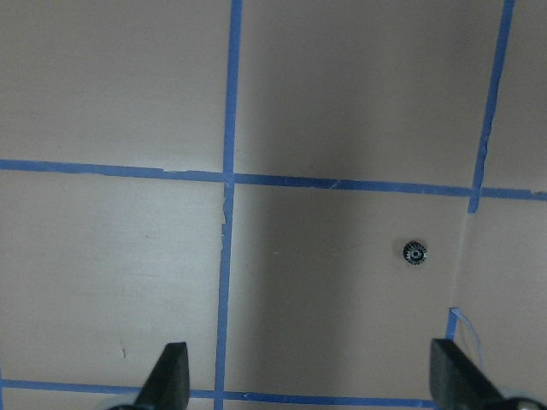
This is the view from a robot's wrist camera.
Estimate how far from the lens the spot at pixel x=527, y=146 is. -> 38.3 cm
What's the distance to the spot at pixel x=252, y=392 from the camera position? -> 43.4 cm
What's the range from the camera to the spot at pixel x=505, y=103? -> 37.4 cm
